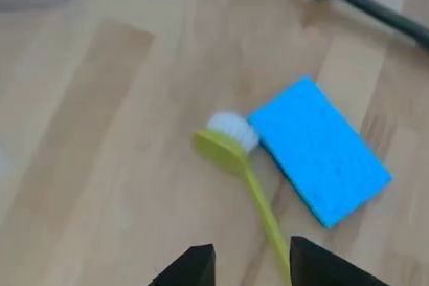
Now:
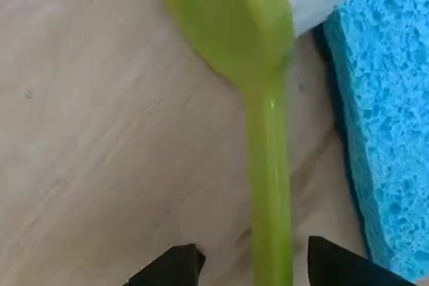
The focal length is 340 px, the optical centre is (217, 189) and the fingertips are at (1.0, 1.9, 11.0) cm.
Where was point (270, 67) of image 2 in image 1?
[244, 163]
